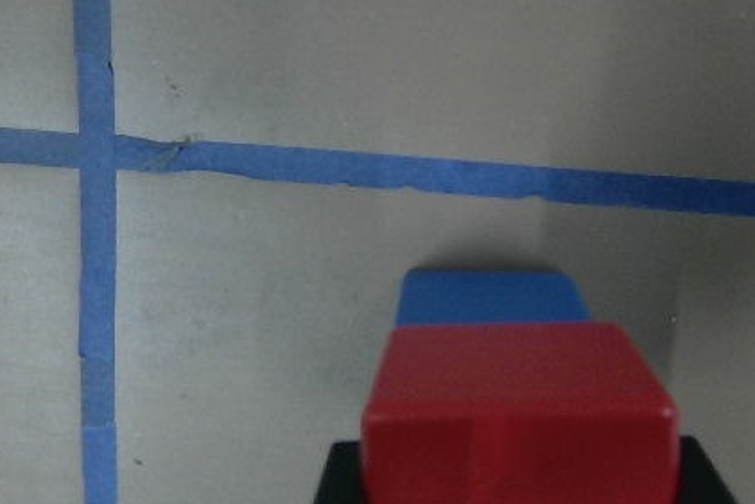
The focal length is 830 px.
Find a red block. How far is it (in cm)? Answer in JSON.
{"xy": [520, 443], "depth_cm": 13.6}
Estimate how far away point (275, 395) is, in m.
0.25
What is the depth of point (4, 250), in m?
0.24
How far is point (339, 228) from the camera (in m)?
0.24
